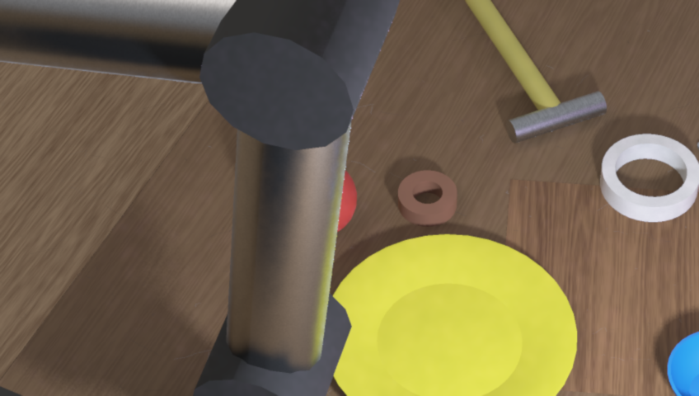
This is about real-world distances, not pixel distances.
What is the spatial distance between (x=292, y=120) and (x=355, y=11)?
0.085 m

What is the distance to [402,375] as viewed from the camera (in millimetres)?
1717

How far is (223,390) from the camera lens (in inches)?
57.82

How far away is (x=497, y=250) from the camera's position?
1800 mm

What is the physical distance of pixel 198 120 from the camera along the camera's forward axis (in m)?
1.955

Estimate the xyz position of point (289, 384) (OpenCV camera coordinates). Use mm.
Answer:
(-50, 156, 1459)

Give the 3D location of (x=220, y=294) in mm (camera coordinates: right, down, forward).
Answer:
(-132, 99, 1794)

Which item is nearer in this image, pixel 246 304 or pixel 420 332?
pixel 246 304

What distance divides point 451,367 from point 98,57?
623mm

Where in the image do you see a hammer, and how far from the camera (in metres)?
(533, 82), 1.946 metres

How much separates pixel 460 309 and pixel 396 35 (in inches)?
16.08

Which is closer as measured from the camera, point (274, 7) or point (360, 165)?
point (274, 7)

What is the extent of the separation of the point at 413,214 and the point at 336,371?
21.6cm

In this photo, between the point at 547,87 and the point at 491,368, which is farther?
the point at 547,87

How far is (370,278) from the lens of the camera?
1.784 m

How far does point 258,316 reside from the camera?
4.605ft

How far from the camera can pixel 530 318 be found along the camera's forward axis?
175.3cm

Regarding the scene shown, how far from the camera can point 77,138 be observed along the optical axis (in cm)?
303.3
